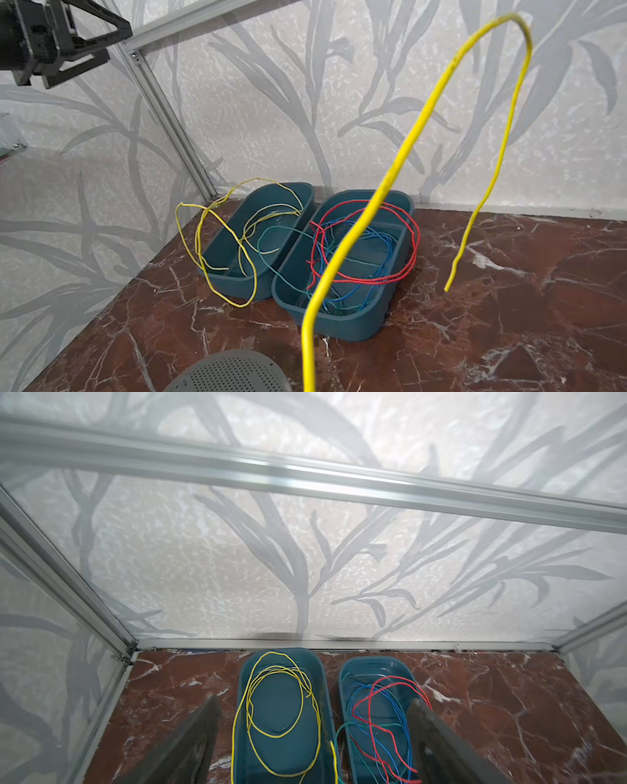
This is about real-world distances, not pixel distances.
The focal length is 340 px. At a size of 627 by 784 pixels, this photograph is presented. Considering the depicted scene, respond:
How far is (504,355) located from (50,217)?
2.648ft

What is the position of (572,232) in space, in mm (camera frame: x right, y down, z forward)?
(354, 47, 475)

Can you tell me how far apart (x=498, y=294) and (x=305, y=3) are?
19.07 inches

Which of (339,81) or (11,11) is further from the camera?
(339,81)

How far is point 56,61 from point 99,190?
0.485 meters

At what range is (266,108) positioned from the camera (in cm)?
70.7

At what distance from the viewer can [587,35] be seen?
1.372 feet

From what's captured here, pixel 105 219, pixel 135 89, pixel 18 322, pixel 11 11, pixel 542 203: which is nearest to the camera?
pixel 11 11

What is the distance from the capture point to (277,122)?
28.29 inches

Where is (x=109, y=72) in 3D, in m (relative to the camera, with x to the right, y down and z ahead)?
(-0.454, -0.255, 0.754)

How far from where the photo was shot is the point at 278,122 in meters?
0.717

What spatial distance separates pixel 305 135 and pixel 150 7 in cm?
39.4

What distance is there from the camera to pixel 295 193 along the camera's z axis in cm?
69.4

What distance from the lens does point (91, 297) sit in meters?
0.725

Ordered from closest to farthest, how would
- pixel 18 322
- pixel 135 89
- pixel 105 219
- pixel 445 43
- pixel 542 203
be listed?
1. pixel 445 43
2. pixel 542 203
3. pixel 18 322
4. pixel 105 219
5. pixel 135 89

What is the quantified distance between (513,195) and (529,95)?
155mm

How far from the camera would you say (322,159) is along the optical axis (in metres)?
0.715

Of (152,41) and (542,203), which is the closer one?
(542,203)

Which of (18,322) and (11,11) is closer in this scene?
(11,11)

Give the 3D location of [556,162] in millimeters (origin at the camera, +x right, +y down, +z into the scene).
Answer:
(352, -44, 507)

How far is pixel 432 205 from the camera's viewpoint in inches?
25.45

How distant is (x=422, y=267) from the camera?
508 millimetres

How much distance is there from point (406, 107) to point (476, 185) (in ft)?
0.569
